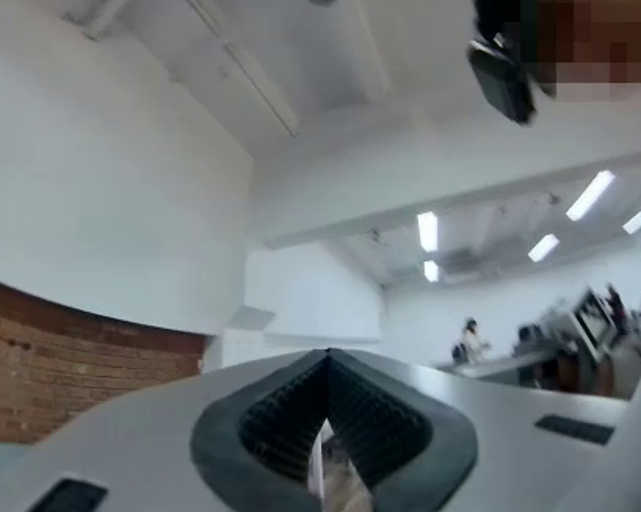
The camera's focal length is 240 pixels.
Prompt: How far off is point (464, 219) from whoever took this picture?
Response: about 3.30 m

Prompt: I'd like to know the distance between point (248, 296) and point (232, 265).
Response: about 0.30 m

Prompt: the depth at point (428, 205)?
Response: about 1.36 m

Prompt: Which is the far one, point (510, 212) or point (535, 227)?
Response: point (535, 227)

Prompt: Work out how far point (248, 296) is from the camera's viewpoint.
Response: about 1.44 m

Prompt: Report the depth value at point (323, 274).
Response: about 2.83 m

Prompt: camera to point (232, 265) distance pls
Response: about 1.61 m

